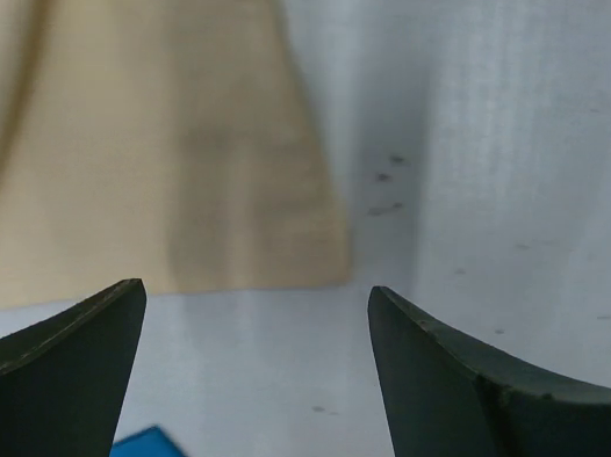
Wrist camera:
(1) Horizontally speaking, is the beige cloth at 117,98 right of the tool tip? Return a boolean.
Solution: False
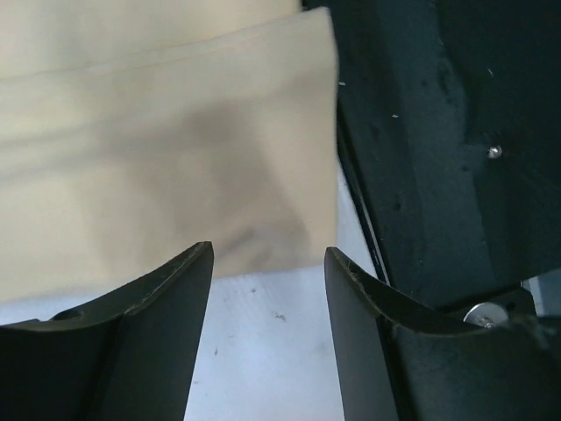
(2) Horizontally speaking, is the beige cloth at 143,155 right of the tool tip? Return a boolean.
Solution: False
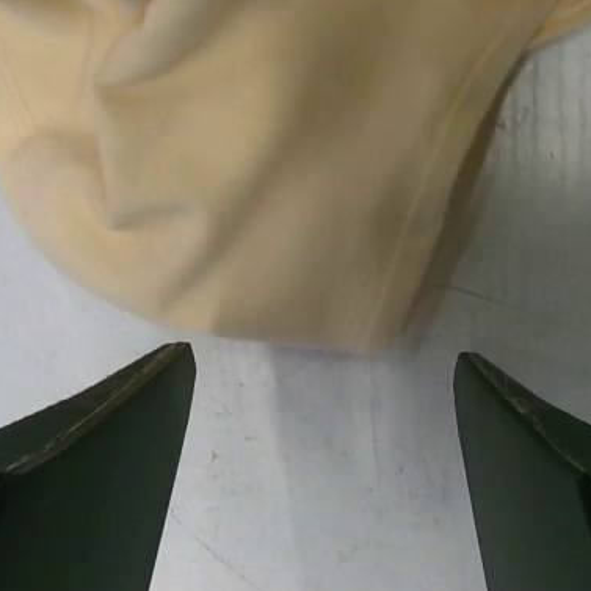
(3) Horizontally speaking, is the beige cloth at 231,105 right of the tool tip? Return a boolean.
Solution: False
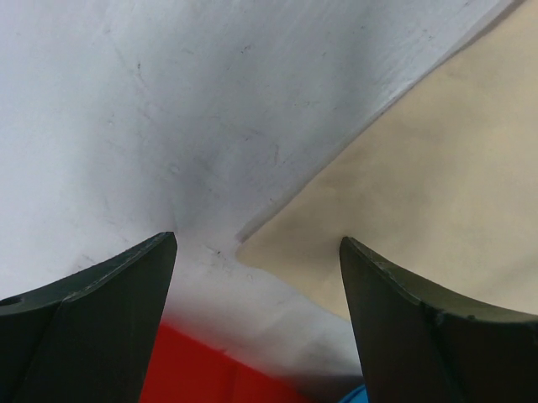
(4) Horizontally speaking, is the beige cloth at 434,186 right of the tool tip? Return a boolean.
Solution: True
